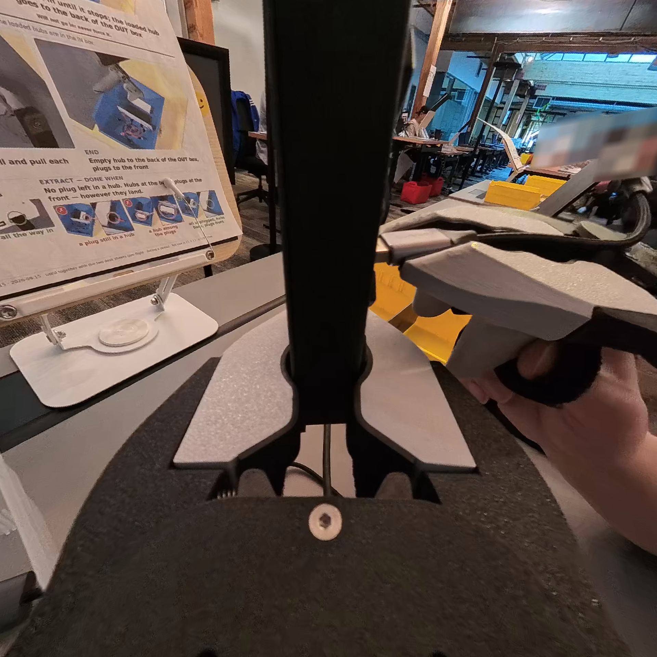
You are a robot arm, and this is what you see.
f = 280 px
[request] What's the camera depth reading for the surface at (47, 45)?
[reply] ~0.238 m
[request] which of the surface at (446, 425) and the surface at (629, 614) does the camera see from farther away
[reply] The surface at (629, 614)
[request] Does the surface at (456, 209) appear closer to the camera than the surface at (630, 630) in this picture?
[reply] Yes
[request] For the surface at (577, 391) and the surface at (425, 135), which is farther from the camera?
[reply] The surface at (425, 135)
